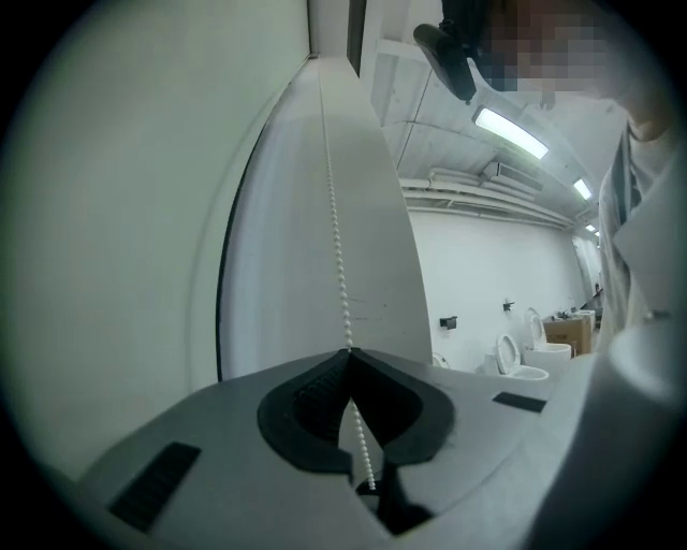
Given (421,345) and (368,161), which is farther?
(368,161)

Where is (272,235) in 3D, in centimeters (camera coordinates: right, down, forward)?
(-8.4, -4.3, 17.5)

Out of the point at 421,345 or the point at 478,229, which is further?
the point at 478,229

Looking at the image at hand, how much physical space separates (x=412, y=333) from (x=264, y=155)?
0.325 metres

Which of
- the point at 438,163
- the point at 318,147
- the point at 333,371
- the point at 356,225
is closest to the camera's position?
the point at 333,371

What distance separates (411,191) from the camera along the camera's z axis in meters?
1.619

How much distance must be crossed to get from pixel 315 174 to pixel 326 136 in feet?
0.308

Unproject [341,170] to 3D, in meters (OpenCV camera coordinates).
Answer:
(-0.004, -0.141, 0.200)

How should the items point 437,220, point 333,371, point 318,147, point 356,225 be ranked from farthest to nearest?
1. point 437,220
2. point 318,147
3. point 356,225
4. point 333,371

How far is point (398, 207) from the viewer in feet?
0.610

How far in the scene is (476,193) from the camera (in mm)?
1542

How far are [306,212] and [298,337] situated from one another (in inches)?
5.49

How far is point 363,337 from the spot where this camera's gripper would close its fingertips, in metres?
0.041

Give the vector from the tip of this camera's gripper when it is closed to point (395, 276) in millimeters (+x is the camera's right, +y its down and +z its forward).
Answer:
(44, -50, 54)

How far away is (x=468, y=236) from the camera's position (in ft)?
6.227

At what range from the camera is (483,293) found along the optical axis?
5.530 ft

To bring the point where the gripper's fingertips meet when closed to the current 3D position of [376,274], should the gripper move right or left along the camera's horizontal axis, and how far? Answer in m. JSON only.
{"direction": "right", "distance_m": 0.024}

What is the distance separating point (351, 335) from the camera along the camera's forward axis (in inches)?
5.86

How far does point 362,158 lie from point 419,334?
24.3 centimetres

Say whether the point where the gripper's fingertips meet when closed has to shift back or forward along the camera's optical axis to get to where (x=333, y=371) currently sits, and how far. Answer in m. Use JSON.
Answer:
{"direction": "back", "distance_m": 0.025}

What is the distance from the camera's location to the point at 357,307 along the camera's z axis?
15.6 cm

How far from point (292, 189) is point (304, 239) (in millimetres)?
76

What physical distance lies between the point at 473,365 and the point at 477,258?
1.360m

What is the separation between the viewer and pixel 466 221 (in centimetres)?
195.9

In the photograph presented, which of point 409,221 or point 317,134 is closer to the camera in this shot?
point 409,221

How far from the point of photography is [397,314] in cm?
15.5

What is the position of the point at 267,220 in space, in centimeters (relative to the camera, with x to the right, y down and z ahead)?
(-9.3, -6.3, 18.0)
